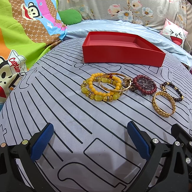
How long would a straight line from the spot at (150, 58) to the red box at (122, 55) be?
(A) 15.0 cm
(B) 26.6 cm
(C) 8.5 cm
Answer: C
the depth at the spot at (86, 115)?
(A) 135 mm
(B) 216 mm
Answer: A
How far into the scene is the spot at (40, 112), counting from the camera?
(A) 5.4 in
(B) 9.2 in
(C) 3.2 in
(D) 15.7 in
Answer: A
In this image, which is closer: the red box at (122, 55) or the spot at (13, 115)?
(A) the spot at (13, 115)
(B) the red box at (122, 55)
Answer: A
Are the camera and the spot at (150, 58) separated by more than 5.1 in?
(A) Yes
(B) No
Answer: A
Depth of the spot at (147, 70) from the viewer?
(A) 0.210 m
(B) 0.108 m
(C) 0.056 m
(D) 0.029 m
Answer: A
